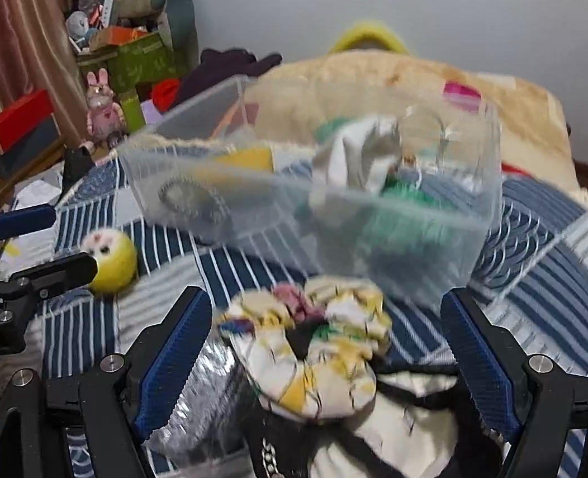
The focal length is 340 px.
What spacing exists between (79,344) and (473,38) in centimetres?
152.9

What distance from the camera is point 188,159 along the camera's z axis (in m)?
0.202

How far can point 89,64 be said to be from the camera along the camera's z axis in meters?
1.311

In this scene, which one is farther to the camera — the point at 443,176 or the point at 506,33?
the point at 506,33

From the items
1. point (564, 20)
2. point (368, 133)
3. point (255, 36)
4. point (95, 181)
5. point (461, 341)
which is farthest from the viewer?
point (255, 36)

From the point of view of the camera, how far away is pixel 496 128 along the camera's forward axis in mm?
192

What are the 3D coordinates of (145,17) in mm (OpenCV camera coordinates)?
(-776, -1078, 1356)

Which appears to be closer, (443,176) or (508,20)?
(443,176)

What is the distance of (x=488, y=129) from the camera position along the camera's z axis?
0.224 metres

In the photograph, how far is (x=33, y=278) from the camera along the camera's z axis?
0.140m

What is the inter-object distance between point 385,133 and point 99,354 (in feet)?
0.764

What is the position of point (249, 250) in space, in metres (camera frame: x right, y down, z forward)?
(-0.030, 0.008, 0.234)

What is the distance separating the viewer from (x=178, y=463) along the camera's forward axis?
0.140 metres

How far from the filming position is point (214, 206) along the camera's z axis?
0.218 m

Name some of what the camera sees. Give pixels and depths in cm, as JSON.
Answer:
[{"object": "yellow-and-white floral fabric scrunchie", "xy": [311, 354], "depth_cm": 14.7}, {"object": "silvery crinkled bag", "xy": [200, 400], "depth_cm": 14.2}]

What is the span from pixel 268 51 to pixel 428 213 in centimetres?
161.4

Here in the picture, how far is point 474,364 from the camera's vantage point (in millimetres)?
79

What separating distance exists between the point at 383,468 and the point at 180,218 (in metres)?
0.213
